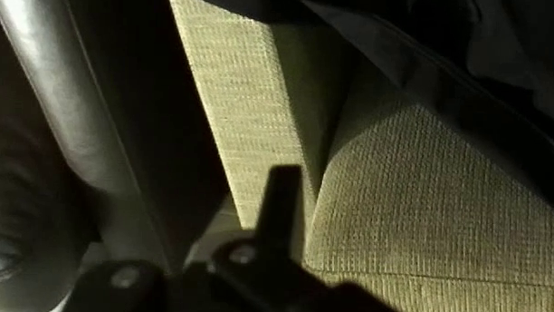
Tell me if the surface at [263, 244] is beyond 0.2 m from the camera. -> no
